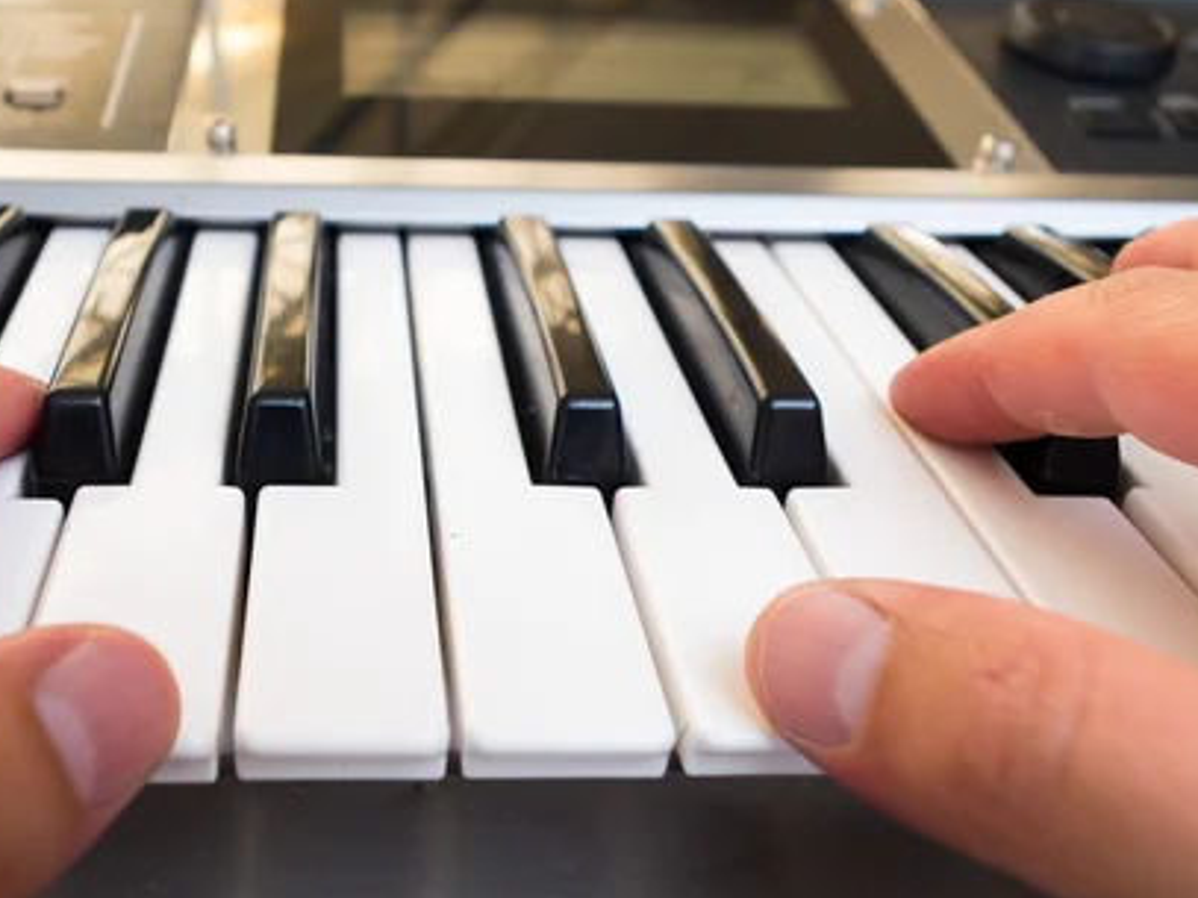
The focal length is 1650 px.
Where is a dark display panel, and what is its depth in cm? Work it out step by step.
Position in the image: (587, 75)
Edges: (286, 57), (905, 98)
Size in pixels = √((905 − 286)² + (98 − 57)²) = 620 px
Physical size ≈ 14.5 cm
Distance from the camera = focal length × physical size ÷ size in pixels = 1650 × 14.5 ÷ 620 = 38.6 cm
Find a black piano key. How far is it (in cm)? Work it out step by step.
Position in the image: (110, 360)
Edges: (63, 501), (160, 210)
Size in pixels = √((160 − 63)² + (501 − 210)²) = 307 px
Physical size ≈ 4.9 cm
Distance from the camera = focal length × physical size ÷ size in pixels = 1650 × 4.9 ÷ 307 = 26.3 cm
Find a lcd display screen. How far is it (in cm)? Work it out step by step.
Position in the image: (584, 60)
Edges: (342, 54), (837, 83)
Size in pixels = √((837 − 342)² + (83 − 54)²) = 496 px
Physical size ≈ 11.7 cm
Distance from the camera = focal length × physical size ÷ size in pixels = 1650 × 11.7 ÷ 496 = 38.9 cm
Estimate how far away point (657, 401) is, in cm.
27.1
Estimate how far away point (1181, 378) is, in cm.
24.1
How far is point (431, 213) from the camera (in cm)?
32.6
